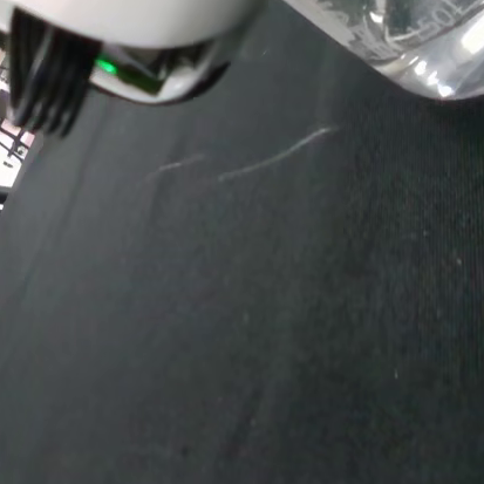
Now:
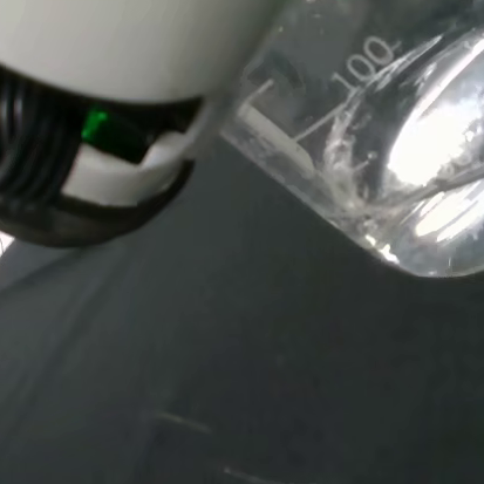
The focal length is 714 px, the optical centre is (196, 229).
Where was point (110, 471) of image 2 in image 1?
[124, 238]
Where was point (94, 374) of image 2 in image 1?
[108, 171]
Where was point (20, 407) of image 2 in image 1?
[55, 232]
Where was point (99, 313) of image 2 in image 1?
[110, 122]
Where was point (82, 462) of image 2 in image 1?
[102, 244]
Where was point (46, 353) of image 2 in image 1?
[72, 180]
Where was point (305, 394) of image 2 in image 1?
[288, 67]
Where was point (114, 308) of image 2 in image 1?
[122, 110]
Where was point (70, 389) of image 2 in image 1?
[91, 195]
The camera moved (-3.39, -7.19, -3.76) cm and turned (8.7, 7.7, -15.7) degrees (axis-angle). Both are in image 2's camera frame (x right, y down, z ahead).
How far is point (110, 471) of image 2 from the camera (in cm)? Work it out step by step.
Match in image 1: (124, 238)
Lens distortion: small
Corrected for the turn = (124, 238) rotated by (-8.7, -7.7, 15.7) degrees = (10, 314)
Disparity in y = 314 − 471 = -157 px
Pixels from centre = 314 − 229 = 85 px
Depth = (focal length × move down − pixels from centre × move ahead) / disparity = (714 × (-7.19) − 85 × (-3.76)) / (-157) = (-5133.66 − (-319.6)) / (-157) = -4814.06 / (-157) = 30.7 cm
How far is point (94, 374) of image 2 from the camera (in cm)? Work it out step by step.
Match in image 1: (108, 171)
Lens distortion: small
Corrected for the turn = (108, 171) rotated by (-8.7, -7.7, 15.7) degrees = (15, 243)
Disparity in y = 243 − 374 = -131 px
Pixels from centre = 243 − 229 = 14 px
Depth = (focal length × move down − pixels from centre × move ahead) / disparity = (714 × (-7.19) − 14 × (-3.76)) / (-131) = (-5133.66 − (-52.64)) / (-131) = -5081.02 / (-131) = 38.8 cm
